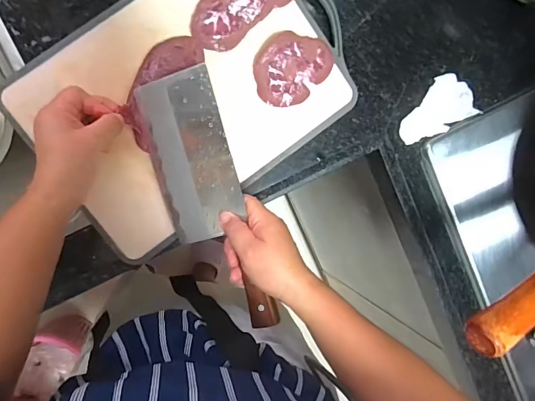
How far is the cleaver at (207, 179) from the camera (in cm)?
43.3
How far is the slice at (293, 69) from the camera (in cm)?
44.8
